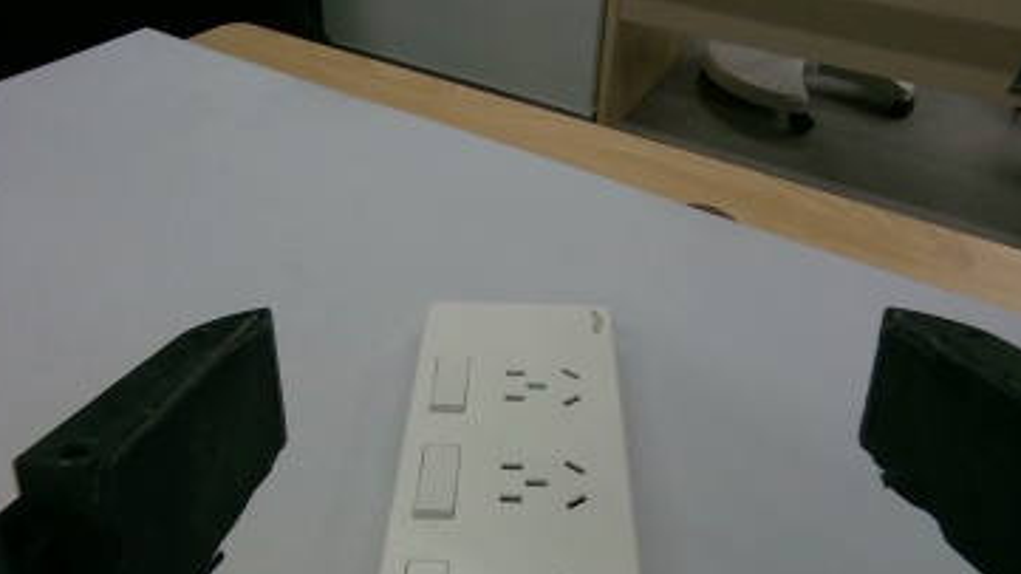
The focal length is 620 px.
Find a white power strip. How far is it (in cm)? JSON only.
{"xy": [510, 549], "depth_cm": 20.3}
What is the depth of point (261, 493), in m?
0.242
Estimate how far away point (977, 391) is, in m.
0.072
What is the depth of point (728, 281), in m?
0.337
